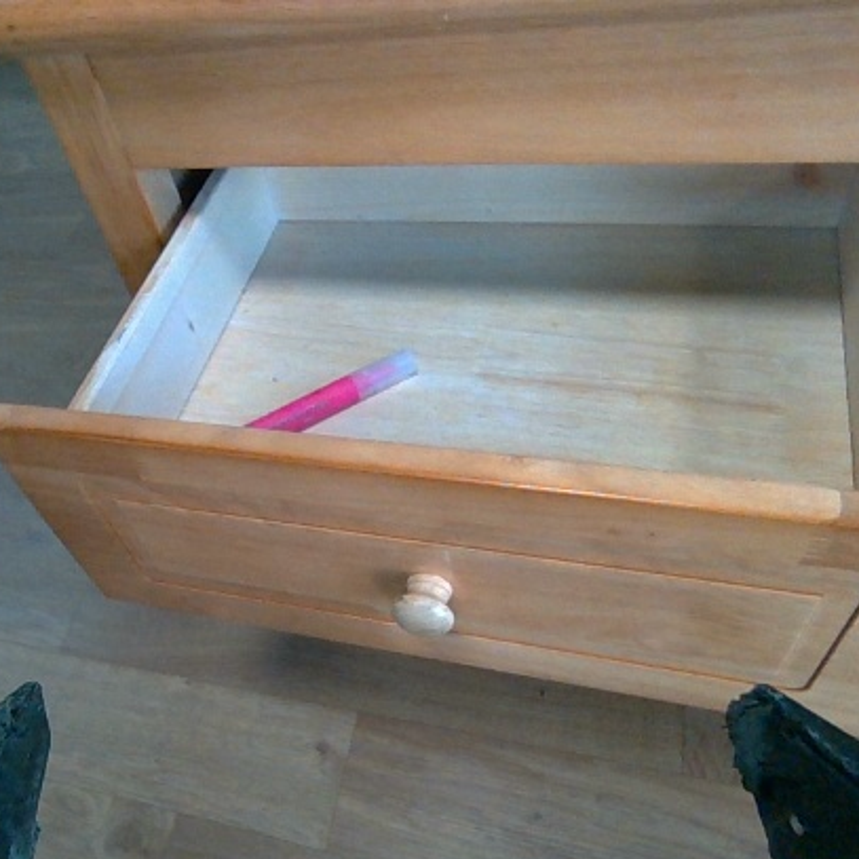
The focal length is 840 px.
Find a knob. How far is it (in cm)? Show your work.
Location: (421, 613)
Edges: (424, 575), (424, 634)
Apparent span = 634 − 575 = 59 px
Real span ≈ 2.3 cm
Depth = focal length × real span ÷ apparent span = 840 × 2.3 ÷ 59 = 32.7 cm
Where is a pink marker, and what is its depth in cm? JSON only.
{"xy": [317, 406], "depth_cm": 44.8}
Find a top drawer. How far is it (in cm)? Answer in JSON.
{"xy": [678, 380], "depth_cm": 42.0}
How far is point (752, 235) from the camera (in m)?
0.463
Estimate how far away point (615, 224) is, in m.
0.490
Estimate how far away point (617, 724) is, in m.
0.619
